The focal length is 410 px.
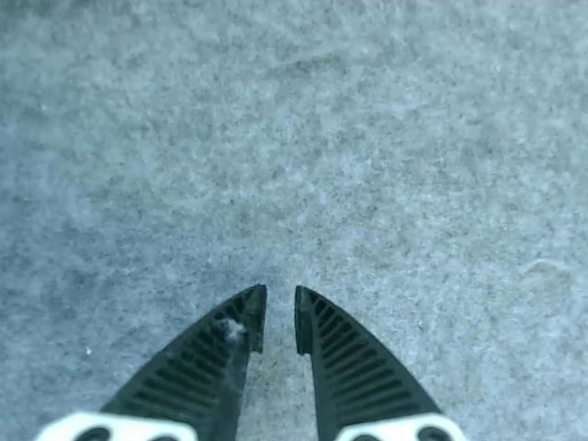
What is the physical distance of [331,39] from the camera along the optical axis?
176 millimetres

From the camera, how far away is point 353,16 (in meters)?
0.179

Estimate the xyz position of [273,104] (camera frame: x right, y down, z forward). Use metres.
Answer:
(-0.013, -0.047, 0.167)

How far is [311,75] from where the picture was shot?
172 mm

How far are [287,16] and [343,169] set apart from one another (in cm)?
6.8

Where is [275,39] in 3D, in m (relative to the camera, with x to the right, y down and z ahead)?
(-0.012, -0.075, 0.171)

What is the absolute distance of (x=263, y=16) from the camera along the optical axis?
0.170 meters

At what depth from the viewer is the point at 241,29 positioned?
0.551ft

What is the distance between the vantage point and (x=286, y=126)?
16.6cm

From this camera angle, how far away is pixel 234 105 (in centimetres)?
16.2

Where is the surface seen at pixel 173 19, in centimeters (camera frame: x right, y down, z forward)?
(-5.1, -7.9, 16.3)

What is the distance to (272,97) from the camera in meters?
0.167

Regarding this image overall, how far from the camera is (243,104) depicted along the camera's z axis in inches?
6.42
